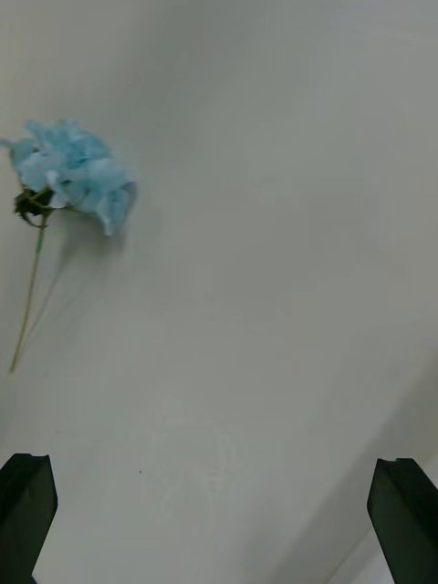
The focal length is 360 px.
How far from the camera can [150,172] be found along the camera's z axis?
0.37 m

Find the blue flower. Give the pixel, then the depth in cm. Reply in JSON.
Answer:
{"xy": [74, 173], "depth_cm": 32.8}

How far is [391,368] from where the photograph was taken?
27.4cm

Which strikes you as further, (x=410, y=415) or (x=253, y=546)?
(x=253, y=546)

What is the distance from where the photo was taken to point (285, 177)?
1.026 ft

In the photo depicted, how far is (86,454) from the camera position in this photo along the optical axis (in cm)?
39.9

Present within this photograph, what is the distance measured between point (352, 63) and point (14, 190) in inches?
16.34

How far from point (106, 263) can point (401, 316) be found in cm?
29.3

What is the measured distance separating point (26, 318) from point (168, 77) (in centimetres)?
32.5

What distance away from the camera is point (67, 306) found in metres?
0.42

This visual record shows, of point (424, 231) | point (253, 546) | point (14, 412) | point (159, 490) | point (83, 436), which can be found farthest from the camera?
point (14, 412)

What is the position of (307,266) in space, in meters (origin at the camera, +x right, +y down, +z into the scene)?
(0.078, -0.022, 0.303)

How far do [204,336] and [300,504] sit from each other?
0.17 metres

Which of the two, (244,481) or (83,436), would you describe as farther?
(83,436)

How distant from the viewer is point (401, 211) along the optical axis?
0.27 meters

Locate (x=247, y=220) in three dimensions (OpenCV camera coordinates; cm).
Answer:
(3.1, -6.6, 32.6)

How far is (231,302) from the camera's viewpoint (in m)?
0.33

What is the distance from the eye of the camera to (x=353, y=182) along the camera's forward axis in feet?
0.95
